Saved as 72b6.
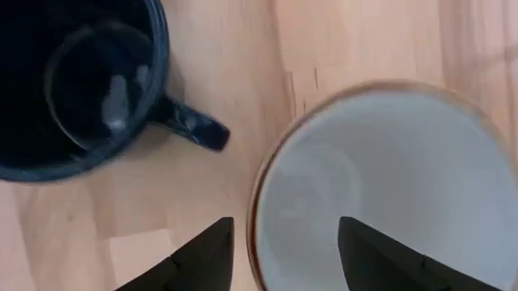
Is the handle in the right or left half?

left

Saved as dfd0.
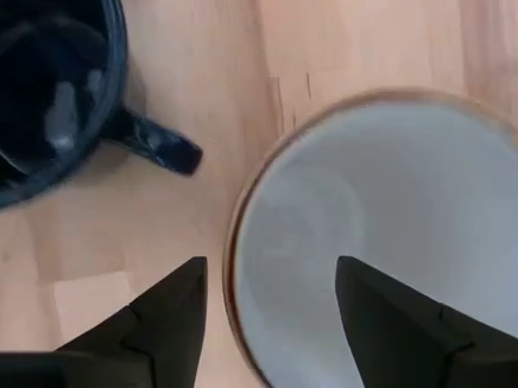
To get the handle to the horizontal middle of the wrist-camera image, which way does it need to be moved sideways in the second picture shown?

right

